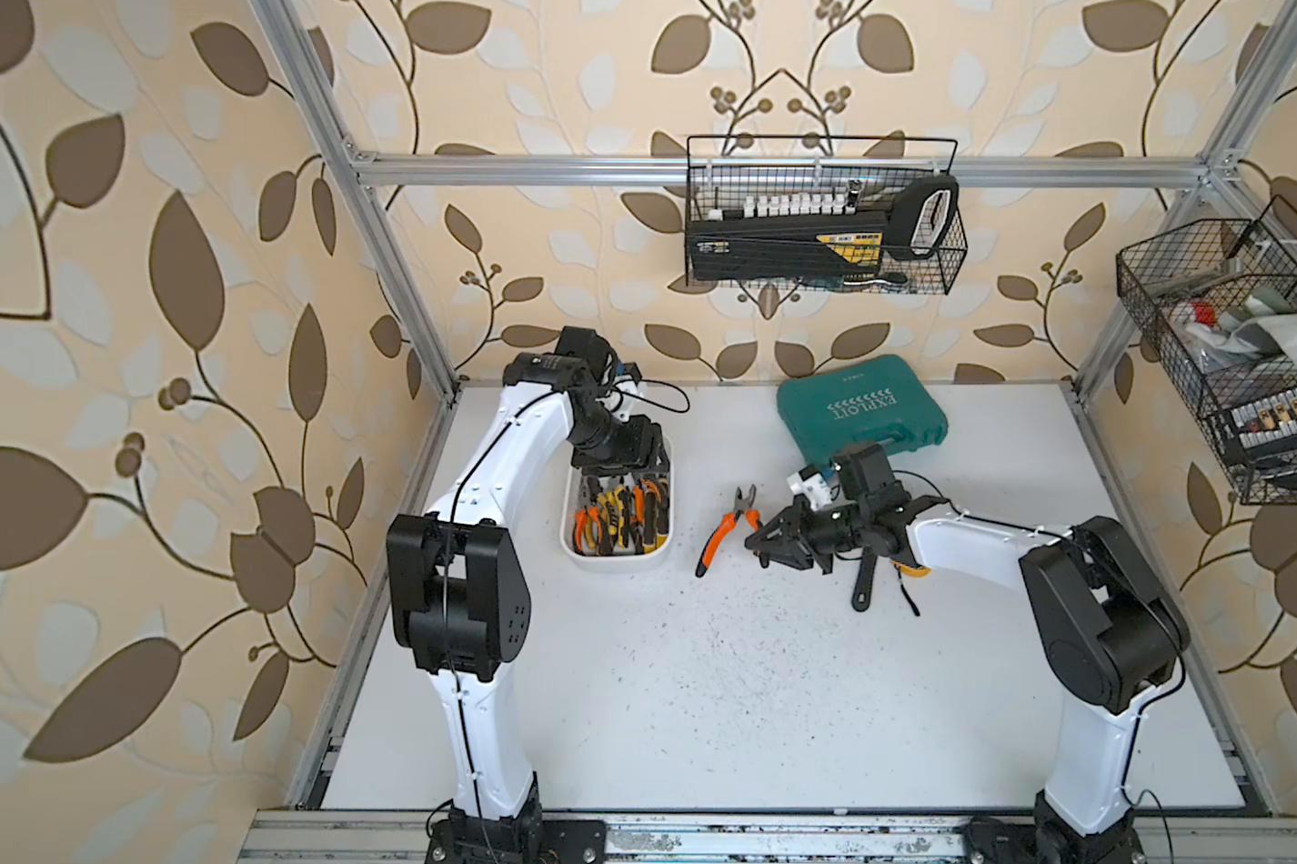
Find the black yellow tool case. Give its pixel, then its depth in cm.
(724, 248), 84.6 cm
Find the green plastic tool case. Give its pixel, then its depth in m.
(876, 406), 1.133 m
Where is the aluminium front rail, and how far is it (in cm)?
(280, 858), 76.6 cm
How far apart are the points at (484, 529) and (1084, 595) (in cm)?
47.2
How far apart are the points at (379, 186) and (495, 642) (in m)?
0.758
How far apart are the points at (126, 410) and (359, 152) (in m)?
0.486
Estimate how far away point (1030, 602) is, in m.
0.549
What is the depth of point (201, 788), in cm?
71.5
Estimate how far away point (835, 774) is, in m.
0.822
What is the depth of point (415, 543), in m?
0.514
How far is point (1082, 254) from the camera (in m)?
1.049
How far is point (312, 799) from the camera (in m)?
0.813
